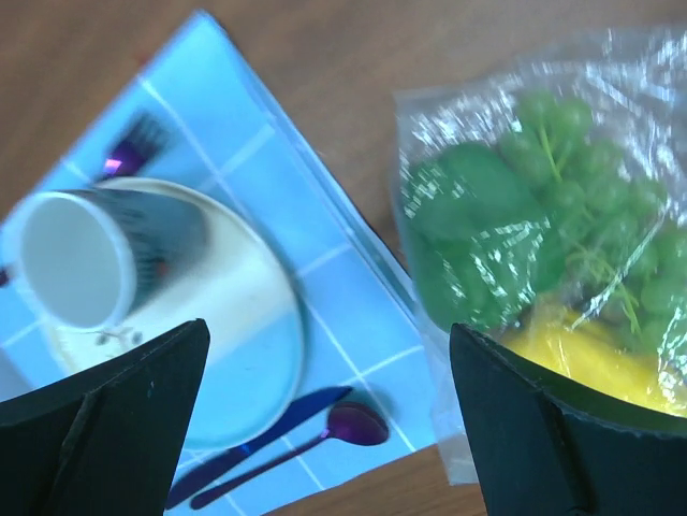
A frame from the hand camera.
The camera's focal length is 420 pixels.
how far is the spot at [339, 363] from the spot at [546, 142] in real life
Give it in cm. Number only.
18.7
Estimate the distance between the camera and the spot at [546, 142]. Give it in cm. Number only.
21.5
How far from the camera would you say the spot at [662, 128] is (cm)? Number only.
21.4
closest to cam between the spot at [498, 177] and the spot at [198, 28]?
spot at [498, 177]
